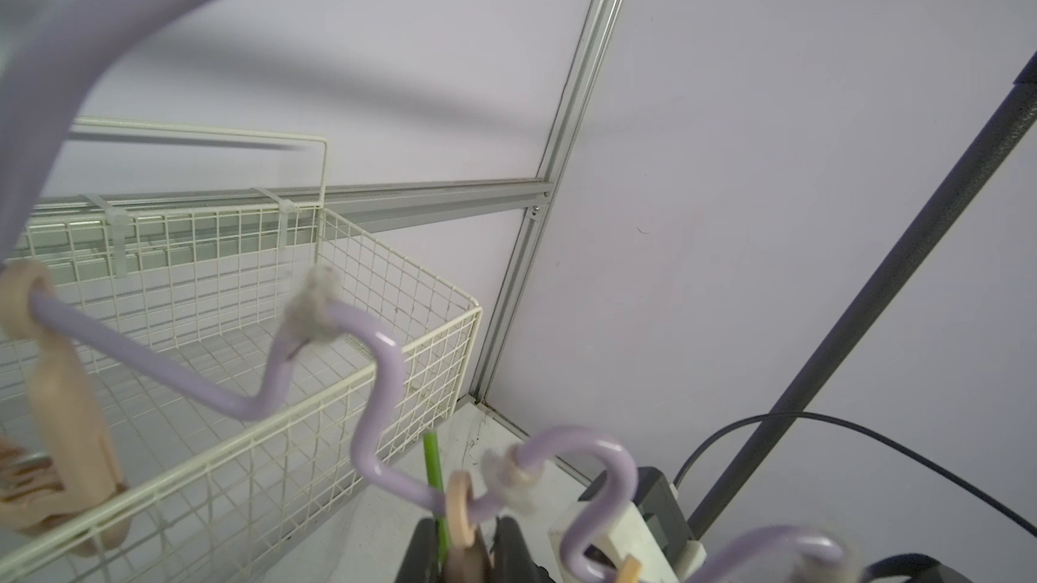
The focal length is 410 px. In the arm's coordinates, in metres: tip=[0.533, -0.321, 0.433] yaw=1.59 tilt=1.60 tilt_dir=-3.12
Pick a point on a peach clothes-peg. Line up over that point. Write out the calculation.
Peach clothes-peg: at (463, 575)
Where the gripper would land: (470, 541)
Gap right in the picture ≈ -0.004 m
Gap up in the picture ≈ -0.016 m
Picture right, in the arm's axes = (cos(yaw), sin(yaw)) = (cos(1.59), sin(1.59)) = (-0.019, 1.000)
Picture up, in the arm's axes = (-sin(yaw), cos(yaw)) = (-1.000, -0.019)
Move = gap right · picture right + gap up · picture up = -0.004 · (-0.019, 1.000) + (-0.016) · (-1.000, -0.019) = (0.016, -0.004) m
New position = tip + move = (0.533, -0.321) + (0.016, -0.004) = (0.549, -0.325) m
Length of the move = √(0.016² + (-0.004)²) = 0.016 m
Lined up already (within 0.02 m)? 0.016 < 0.02, so yes
